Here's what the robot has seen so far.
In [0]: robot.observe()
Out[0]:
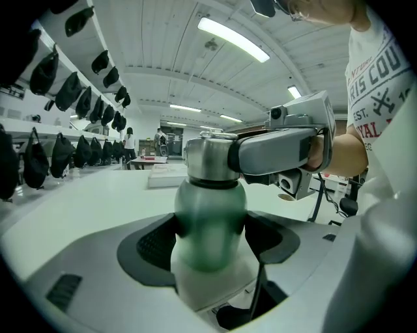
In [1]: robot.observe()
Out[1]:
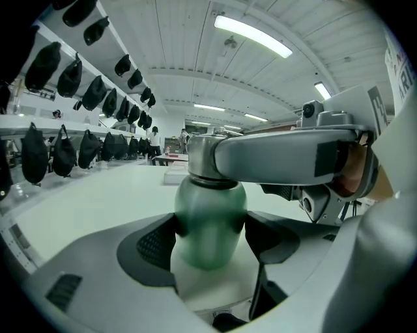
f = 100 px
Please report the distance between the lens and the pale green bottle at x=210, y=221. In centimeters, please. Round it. 8cm
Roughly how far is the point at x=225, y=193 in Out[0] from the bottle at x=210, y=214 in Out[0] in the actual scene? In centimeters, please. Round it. 2cm
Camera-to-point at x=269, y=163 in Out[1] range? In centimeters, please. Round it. 4cm
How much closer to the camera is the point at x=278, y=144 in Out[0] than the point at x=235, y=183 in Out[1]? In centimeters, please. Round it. 3cm
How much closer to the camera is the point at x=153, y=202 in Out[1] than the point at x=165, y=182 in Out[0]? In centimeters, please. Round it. 10cm
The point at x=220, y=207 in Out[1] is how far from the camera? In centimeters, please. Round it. 8cm
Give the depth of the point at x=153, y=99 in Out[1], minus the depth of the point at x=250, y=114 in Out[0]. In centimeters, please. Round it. -278cm
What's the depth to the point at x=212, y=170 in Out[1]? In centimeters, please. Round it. 8cm
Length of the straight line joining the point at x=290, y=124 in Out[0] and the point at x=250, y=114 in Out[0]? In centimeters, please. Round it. 504cm
